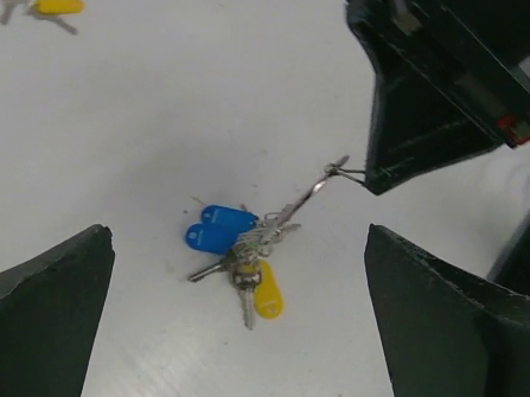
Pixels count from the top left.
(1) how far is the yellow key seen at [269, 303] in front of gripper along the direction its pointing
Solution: 3.1 inches
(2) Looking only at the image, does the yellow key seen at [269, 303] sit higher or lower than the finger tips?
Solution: lower
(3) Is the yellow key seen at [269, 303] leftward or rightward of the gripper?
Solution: right
